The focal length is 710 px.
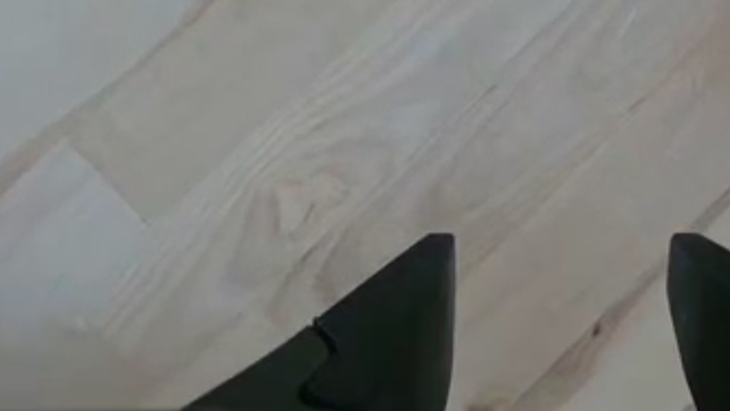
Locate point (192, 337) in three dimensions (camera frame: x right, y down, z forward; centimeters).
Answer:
(-6.1, 4.7, 27.9)

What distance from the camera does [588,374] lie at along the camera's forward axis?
0.853 ft

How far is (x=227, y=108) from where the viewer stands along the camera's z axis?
10.94 inches

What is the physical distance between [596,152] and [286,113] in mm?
118

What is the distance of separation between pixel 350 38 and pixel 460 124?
0.053 meters

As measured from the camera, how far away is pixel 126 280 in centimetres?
28.3

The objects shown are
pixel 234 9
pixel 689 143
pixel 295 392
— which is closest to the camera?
pixel 295 392

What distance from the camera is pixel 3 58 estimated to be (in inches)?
11.36

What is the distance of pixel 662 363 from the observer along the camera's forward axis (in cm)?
25.6

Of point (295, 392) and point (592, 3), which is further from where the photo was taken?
point (592, 3)

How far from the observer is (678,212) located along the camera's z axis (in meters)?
0.255

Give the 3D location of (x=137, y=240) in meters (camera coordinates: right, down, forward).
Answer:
(-0.081, 0.012, 0.282)

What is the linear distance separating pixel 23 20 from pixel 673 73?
246mm

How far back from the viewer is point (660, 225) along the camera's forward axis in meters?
0.256

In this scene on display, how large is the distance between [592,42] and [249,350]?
172mm

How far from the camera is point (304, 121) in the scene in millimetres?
274

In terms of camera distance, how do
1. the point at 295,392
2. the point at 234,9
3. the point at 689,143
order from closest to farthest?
the point at 295,392, the point at 689,143, the point at 234,9

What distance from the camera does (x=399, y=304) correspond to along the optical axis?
82 millimetres

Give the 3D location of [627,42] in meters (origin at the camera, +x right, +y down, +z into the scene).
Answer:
(0.100, -0.062, 0.257)

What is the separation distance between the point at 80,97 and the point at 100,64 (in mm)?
14

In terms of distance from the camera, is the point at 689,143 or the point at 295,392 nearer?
the point at 295,392

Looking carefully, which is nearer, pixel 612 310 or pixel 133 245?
pixel 612 310

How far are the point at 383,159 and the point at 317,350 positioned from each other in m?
0.201
